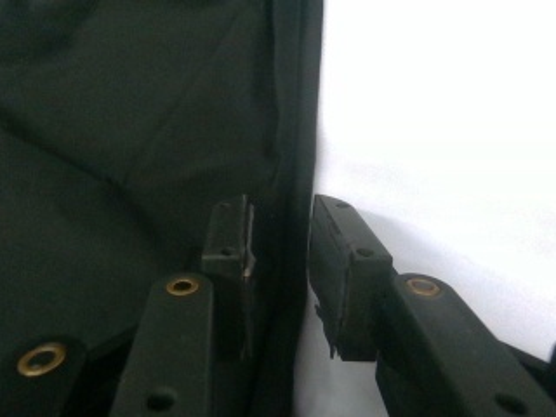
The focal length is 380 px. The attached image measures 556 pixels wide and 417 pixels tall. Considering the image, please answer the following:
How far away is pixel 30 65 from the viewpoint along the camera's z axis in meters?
0.187

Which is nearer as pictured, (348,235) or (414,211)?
(348,235)

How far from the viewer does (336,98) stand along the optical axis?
15.8 cm

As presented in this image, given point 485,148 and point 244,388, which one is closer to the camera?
point 244,388

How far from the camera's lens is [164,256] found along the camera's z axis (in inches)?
5.63

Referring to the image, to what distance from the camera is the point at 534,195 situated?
143 millimetres

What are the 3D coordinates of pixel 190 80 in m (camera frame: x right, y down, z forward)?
(-0.041, -0.059, 0.170)

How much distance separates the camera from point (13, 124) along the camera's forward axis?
6.92 inches

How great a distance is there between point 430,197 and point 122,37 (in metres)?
0.163

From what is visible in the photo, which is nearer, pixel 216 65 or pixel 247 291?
pixel 247 291

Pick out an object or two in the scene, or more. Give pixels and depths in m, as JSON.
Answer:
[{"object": "cloth", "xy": [65, 174], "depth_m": 0.163}]

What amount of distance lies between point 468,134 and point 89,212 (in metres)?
0.157

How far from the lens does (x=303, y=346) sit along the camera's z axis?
0.114 metres

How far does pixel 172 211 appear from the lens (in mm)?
149

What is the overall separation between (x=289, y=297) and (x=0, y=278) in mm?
121

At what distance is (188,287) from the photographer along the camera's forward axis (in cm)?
7.1

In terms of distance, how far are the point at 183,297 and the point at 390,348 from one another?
0.127ft

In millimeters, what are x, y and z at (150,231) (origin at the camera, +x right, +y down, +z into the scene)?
(-52, 9, 148)
